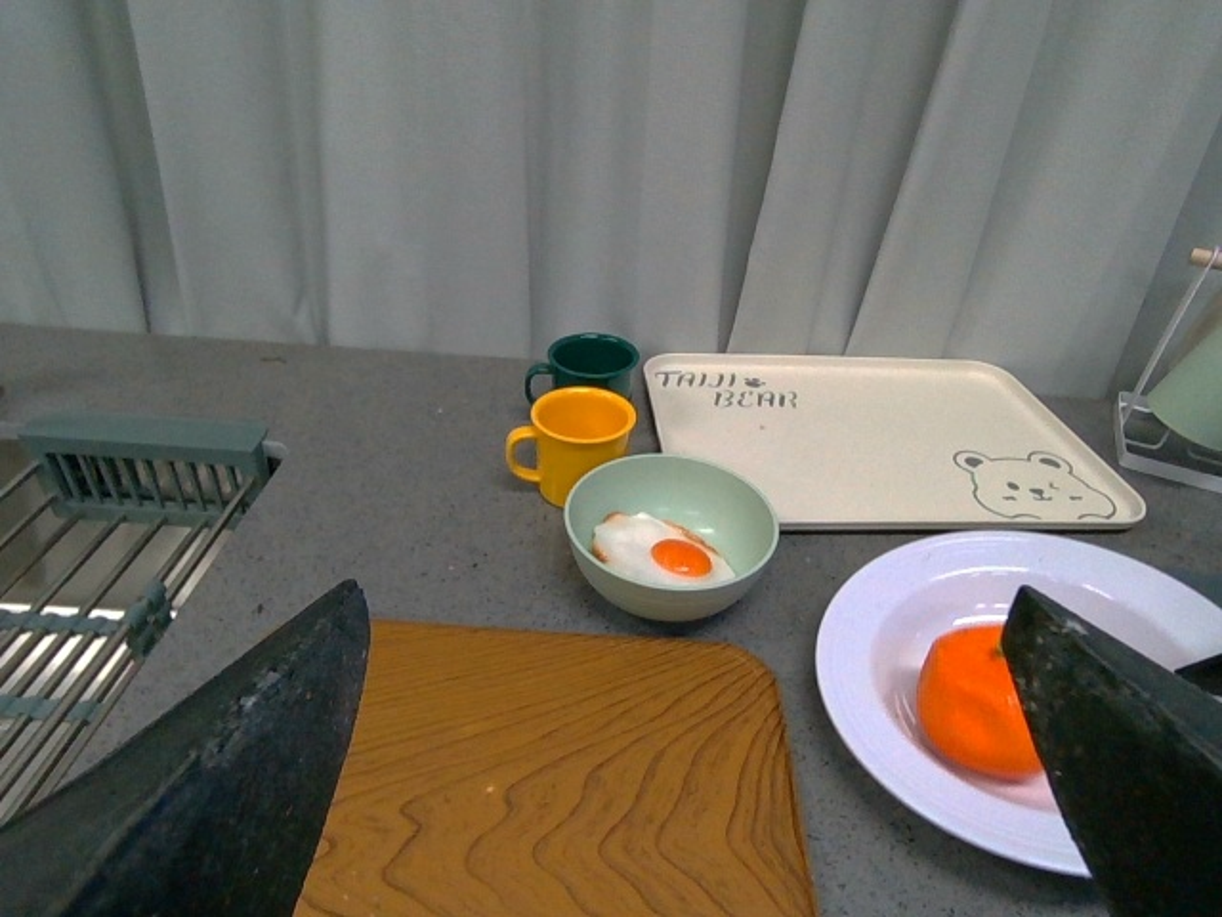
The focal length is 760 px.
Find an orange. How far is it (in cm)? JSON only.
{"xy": [961, 715], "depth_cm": 37.9}
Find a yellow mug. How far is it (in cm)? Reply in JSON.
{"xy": [579, 428], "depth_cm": 58.8}
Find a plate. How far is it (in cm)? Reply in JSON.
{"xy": [936, 583], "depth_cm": 49.2}
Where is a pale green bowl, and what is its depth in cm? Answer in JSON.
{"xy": [697, 495], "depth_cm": 53.5}
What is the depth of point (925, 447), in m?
0.666
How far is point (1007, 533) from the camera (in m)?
0.525
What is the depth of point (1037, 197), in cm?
67.6
